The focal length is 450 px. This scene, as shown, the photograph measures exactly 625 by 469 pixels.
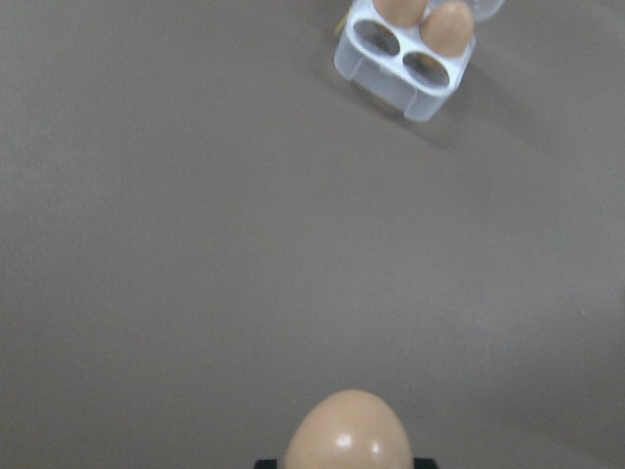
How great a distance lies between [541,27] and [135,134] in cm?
47.2

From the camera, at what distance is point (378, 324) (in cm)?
28.0

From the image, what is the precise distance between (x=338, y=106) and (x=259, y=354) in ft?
0.666

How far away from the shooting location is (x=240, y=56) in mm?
347

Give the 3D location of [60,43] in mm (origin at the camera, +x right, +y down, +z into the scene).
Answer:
(-168, -129, 300)

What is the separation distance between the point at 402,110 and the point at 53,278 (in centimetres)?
28.1

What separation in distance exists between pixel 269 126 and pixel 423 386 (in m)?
0.201

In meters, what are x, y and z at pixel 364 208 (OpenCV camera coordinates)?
(0.036, -0.020, 0.318)

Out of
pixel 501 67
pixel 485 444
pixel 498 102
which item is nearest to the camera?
pixel 485 444

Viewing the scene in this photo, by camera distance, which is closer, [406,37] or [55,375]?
[55,375]

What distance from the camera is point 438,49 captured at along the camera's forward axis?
37.1 cm

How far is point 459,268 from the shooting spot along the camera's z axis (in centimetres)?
32.0

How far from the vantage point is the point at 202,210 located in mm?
278

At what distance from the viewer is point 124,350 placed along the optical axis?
9.00 inches

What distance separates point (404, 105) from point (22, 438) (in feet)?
1.081

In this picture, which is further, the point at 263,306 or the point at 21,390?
the point at 263,306

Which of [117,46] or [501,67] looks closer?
[117,46]

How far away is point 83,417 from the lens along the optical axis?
210 mm

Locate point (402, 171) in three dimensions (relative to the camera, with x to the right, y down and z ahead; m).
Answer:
(0.068, -0.050, 0.346)

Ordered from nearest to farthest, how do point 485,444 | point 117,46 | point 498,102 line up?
point 485,444, point 117,46, point 498,102

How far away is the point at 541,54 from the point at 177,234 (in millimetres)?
443

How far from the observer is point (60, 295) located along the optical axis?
23.0cm

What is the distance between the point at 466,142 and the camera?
0.384 meters
